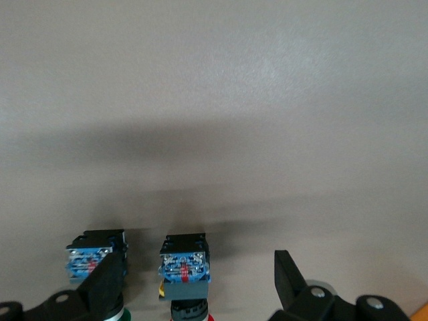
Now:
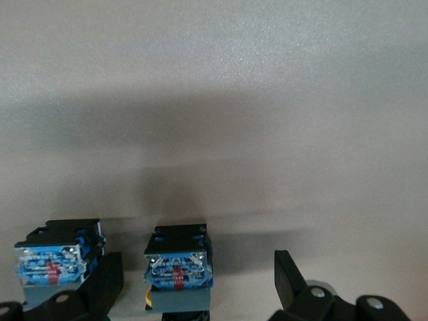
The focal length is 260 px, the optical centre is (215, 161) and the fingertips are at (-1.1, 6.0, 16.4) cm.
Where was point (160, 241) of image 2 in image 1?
[170, 245]
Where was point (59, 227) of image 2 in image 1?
[95, 235]
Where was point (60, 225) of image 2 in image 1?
[96, 234]
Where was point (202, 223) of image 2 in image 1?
[202, 232]
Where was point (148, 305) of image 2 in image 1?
[160, 295]
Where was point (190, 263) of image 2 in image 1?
[192, 261]
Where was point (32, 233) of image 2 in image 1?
[76, 239]
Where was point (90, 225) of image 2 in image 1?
[118, 234]
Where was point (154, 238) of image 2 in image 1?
[165, 243]
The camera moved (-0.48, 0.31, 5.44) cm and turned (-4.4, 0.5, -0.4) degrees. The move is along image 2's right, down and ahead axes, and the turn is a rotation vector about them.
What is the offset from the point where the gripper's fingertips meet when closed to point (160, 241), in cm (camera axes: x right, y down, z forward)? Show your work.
In image 1: (170, 245)
Lens distortion: small
With the camera's turn undone = (170, 245) rotated by (4.4, -0.5, 0.4) degrees = (168, 223)
Disparity in y = 223 - 241 = -18 px
Pixels from centre = 223 - 161 = 62 px
Depth = (focal length · move down - pixels from centre · move ahead) / disparity = (260 · 0.31 - 62 · 5.44) / (-18) = (80.6 - 337.28) / (-18) = -256.68 / (-18) = 14.3 cm
Right of the camera = (x - centre x) · depth / focal length = (160 - 215) · 14.3 / 260 = -3.0 cm
Down from the camera = (y - centre y) · depth / focal length = (241 - 161) · 14.3 / 260 = 4.4 cm
From the fingertips = (right, down, depth) - fingertips = (-3.0, 4.4, 14.3) - (-1.1, 6.0, 16.4) = (-1.9, -1.6, -2.1) cm
Between the fingers? no
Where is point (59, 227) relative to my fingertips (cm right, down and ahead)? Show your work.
In image 1: (95, 235)
Lens distortion: small
With the camera's turn undone = (95, 235) rotated by (4.4, -0.5, 0.4) degrees = (94, 213)
Disparity in x = 94 - 59 = 35 px
Pixels from centre = 94 - 215 = -121 px
Depth = (focal length · move right - pixels from centre · move ahead) / disparity = (260 · (-0.48) - (-121) · 5.44) / 35 = (-124.8 - (-658.24)) / 35 = 533.44 / 35 = 15.2 cm
Right of the camera = (x - centre x) · depth / focal length = (59 - 215) · 15.2 / 260 = -9.1 cm
Down from the camera = (y - centre y) · depth / focal length = (227 - 161) · 15.2 / 260 = 3.9 cm
From the fingertips = (right, down, depth) - fingertips = (-9.1, 3.9, 15.2) - (-1.1, 6.0, 16.4) = (-8.0, -2.1, -1.2) cm
Between the fingers? no
